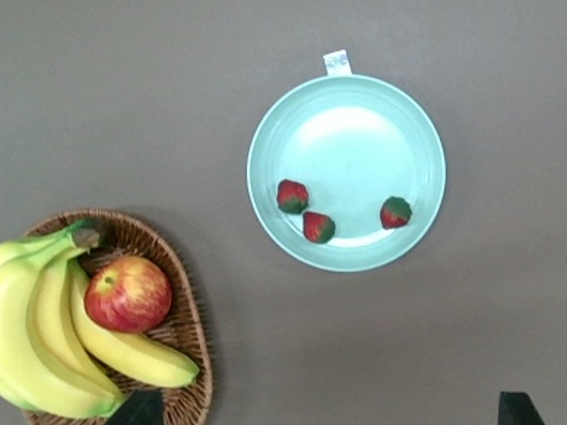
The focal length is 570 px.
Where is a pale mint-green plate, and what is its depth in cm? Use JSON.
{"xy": [349, 126], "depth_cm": 57.8}
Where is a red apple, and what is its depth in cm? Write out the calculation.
Location: (127, 292)
Opposite edges: (93, 279), (168, 311)
Size in the image = √((168 − 93)² + (311 − 279)²) = 82 px
Real size ≈ 7.6 cm
Depth = focal length × real size ÷ size in the image = 570 × 7.6 ÷ 82 = 52.8 cm
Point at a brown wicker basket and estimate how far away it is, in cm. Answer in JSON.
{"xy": [183, 402], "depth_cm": 59.0}
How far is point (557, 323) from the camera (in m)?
0.598
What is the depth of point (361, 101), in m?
0.574
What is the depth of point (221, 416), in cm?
60.9
